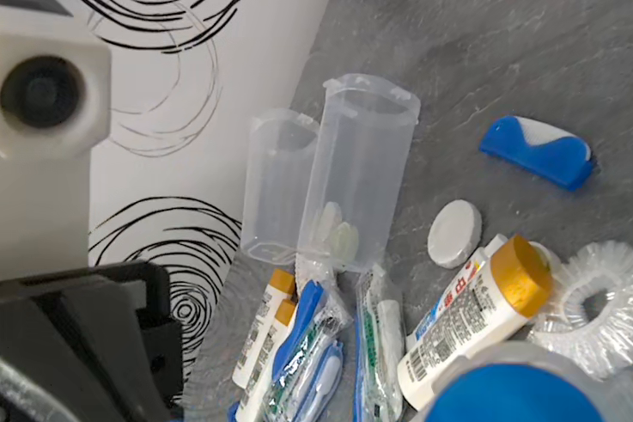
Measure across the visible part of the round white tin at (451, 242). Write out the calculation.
Real size ≈ 4.7 cm
Edges: (441, 267), (469, 202)
Apparent size = √((469 − 441)² + (267 − 202)²) = 71 px
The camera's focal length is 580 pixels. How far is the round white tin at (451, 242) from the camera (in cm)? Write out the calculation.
Distance = focal length × real size / apparent size = 580 × 4.7 / 71 = 38.4 cm
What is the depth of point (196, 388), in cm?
74.4
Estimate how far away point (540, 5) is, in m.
0.42
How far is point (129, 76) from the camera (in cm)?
78.0
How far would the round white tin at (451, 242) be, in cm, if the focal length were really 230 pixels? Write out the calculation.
Distance = focal length × real size / apparent size = 230 × 4.7 / 71 = 15.2 cm
